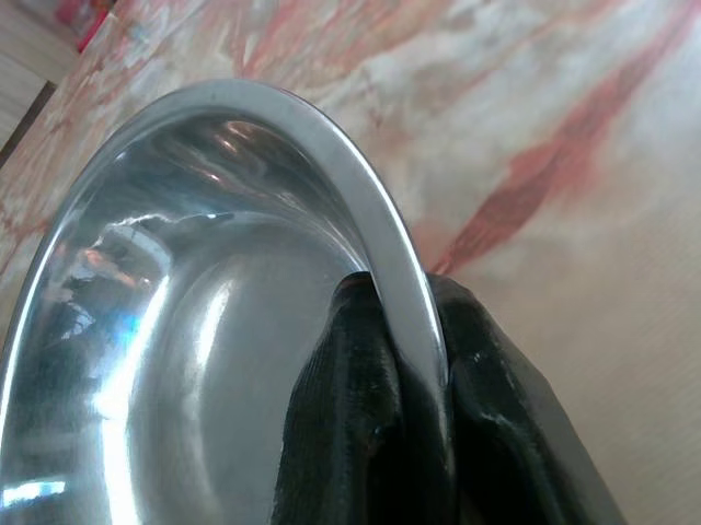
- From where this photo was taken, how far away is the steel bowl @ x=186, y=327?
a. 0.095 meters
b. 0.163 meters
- b
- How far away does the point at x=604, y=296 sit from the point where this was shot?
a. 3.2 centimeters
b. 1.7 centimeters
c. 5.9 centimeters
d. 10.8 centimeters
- d
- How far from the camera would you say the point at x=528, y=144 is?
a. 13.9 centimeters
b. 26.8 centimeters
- a
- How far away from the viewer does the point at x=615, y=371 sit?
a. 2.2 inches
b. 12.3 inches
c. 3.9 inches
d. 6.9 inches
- c
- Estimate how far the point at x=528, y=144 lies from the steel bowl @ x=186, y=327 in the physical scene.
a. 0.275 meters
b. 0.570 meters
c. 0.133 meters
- c
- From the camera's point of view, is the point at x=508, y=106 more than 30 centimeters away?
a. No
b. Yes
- a
